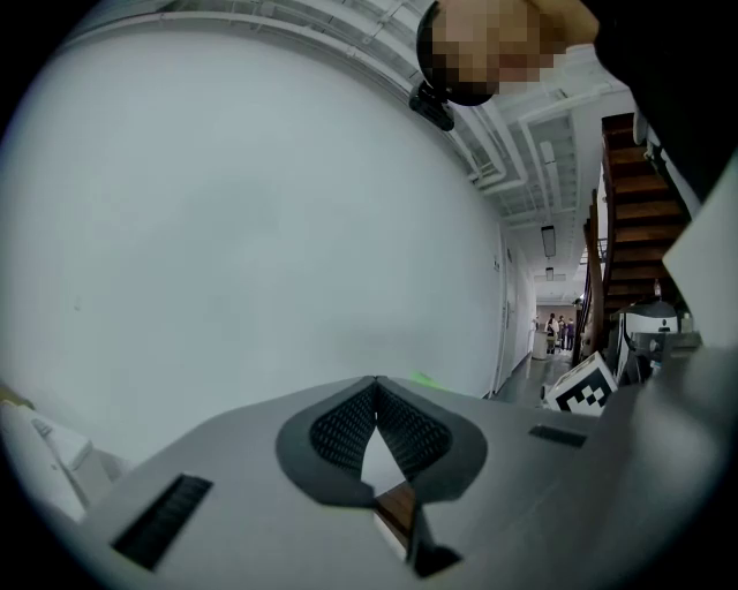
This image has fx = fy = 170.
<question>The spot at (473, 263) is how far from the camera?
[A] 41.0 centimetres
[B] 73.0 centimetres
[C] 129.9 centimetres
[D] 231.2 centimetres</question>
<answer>C</answer>
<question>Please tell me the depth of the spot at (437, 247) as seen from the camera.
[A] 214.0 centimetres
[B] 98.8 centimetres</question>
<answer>B</answer>
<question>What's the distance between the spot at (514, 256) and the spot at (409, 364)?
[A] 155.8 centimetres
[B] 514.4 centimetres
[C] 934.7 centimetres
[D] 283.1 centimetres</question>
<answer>D</answer>
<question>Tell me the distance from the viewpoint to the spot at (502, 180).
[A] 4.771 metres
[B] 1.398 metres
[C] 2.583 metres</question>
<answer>B</answer>
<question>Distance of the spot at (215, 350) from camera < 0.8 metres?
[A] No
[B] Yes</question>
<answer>B</answer>
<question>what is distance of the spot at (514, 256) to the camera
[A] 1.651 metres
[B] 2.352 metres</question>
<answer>B</answer>
